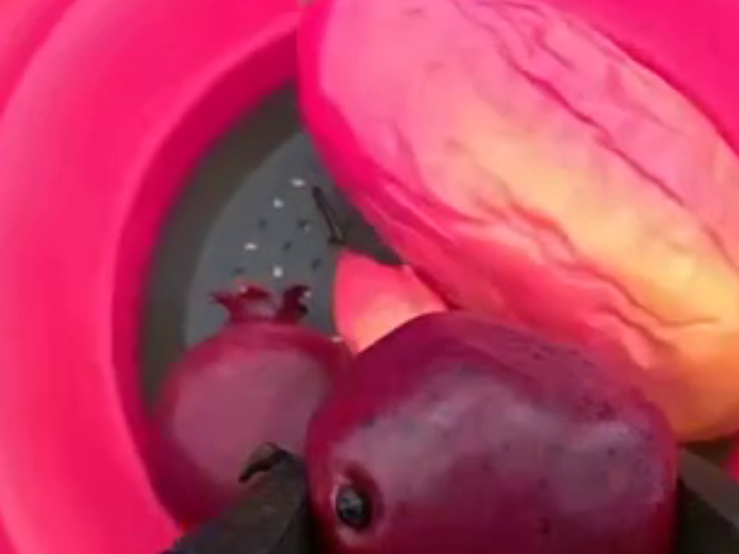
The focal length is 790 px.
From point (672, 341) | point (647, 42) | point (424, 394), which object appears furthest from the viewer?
point (647, 42)

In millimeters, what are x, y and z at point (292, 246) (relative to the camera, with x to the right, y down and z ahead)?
(-16, -6, 171)

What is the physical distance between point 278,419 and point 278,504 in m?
0.047

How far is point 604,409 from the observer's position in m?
0.085

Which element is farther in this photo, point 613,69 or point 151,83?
point 151,83

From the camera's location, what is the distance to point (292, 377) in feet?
0.443

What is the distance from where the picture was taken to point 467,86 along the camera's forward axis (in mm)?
133

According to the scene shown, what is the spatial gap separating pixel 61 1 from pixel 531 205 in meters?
0.088

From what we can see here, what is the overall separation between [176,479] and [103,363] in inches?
1.05

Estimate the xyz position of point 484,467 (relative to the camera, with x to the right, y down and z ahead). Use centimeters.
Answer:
(1.2, 2.0, 8.0)

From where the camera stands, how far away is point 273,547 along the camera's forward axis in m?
0.074

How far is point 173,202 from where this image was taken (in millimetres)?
169

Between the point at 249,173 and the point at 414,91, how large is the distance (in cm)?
5.5

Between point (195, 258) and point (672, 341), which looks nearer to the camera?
point (672, 341)

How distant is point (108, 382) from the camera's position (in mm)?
146

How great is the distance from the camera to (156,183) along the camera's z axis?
163 mm

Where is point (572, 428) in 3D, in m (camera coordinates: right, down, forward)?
(0.022, 0.016, 0.082)

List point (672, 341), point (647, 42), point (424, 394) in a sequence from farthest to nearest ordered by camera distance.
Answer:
point (647, 42), point (672, 341), point (424, 394)

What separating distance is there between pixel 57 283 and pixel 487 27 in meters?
0.088

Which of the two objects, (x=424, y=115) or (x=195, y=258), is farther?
(x=195, y=258)

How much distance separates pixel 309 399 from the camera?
0.438 ft

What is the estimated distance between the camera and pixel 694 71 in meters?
0.150

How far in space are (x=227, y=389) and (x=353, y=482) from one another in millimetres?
57
